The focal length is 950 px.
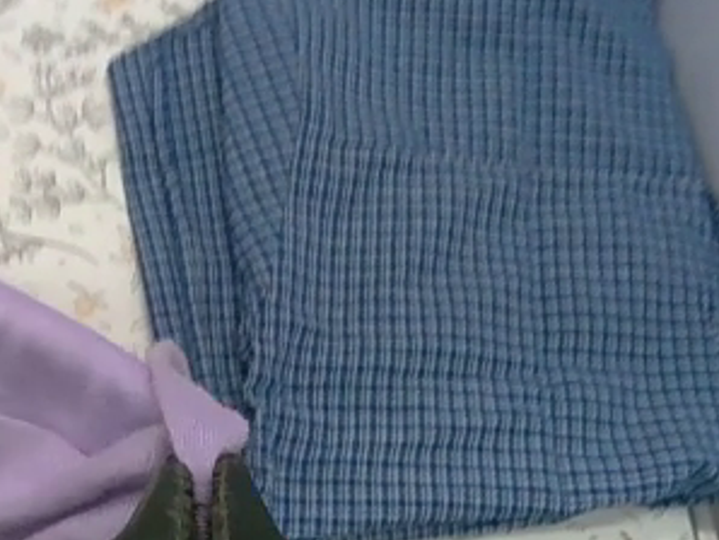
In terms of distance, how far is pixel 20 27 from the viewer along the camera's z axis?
50.5 cm

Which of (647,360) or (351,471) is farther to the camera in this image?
(647,360)

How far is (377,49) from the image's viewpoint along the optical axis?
1.715ft

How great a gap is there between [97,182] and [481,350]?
20.9 cm

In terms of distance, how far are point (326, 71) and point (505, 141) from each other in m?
0.10

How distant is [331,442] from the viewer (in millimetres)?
429

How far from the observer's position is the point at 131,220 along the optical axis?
0.47 metres

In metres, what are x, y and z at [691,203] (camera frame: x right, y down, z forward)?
(0.170, -0.033, 0.527)

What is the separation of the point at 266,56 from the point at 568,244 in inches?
7.02

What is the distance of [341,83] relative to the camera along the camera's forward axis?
50.1 cm

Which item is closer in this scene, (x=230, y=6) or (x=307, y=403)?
(x=307, y=403)

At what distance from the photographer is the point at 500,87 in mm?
525

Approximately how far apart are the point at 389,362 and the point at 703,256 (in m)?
0.18

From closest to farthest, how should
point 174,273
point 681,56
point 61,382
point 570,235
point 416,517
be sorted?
point 61,382
point 416,517
point 174,273
point 570,235
point 681,56

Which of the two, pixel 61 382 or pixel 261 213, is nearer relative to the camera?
pixel 61 382

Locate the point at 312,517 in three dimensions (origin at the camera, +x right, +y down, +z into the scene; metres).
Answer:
(-0.021, 0.110, 0.414)

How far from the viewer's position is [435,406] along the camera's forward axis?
0.44 m

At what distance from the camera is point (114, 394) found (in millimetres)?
161

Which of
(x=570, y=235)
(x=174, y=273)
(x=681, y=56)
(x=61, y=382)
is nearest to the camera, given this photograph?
(x=61, y=382)

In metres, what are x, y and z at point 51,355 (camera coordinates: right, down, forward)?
(-0.055, 0.015, 0.164)

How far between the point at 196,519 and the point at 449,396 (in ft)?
1.11

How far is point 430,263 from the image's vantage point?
1.558 feet

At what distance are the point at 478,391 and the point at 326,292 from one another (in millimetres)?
85
